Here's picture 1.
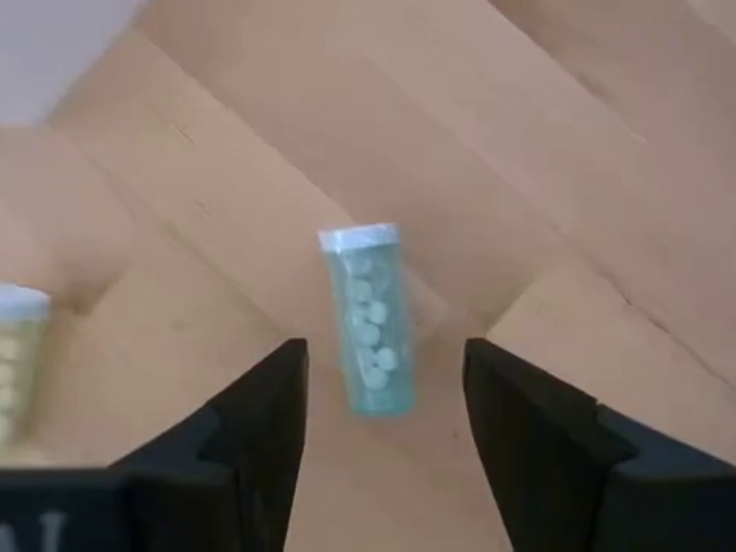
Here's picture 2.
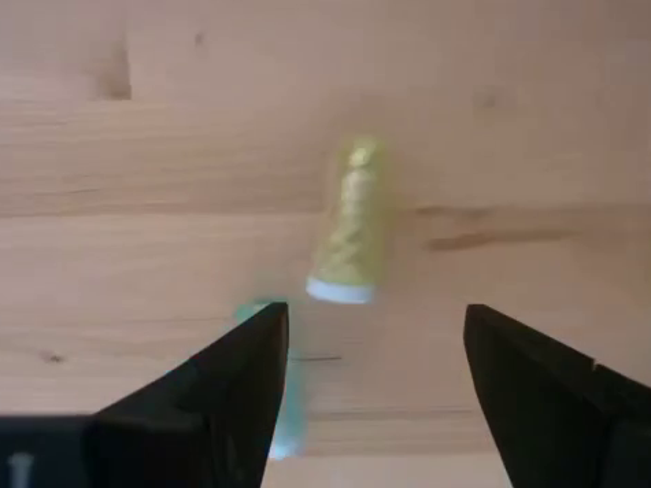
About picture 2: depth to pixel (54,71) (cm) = 17.6
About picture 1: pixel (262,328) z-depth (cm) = 18.0
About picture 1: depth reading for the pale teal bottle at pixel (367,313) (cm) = 17.2
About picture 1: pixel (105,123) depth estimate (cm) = 17.9
